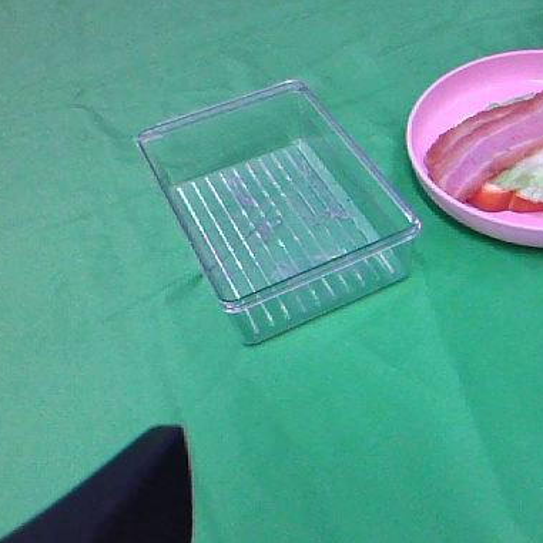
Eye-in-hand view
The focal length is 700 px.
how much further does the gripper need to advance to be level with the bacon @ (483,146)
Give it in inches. 16 inches
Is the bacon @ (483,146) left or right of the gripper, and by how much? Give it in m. 0.08 meters right
